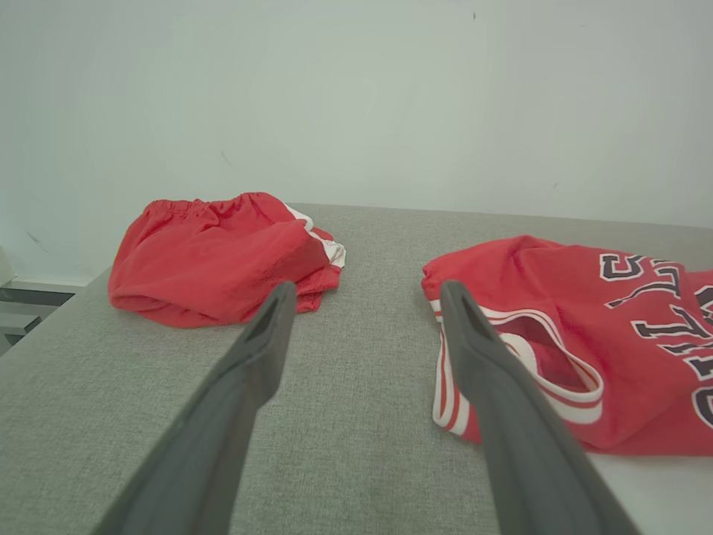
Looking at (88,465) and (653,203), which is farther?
(653,203)

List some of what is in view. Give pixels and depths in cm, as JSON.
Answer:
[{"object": "jersey", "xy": [637, 342], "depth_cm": 19.6}]

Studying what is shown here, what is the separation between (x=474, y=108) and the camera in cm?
57.9

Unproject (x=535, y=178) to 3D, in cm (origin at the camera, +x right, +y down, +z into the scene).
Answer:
(31.3, -15.5, 62.0)

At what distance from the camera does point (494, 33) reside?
1.746 ft

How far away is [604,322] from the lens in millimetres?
215

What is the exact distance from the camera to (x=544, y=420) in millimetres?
64

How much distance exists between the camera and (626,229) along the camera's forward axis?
1.450 ft

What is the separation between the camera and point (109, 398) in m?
0.226

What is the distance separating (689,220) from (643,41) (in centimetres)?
32.8

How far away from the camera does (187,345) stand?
0.856ft

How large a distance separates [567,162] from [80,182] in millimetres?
894

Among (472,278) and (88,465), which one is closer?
(88,465)

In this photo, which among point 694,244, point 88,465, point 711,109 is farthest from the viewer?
point 711,109

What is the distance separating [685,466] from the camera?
0.181 metres

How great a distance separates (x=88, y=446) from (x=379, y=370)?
7.04 inches

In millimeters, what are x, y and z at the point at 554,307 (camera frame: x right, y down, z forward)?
(131, 26, 231)

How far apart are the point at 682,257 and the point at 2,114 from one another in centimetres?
106.9
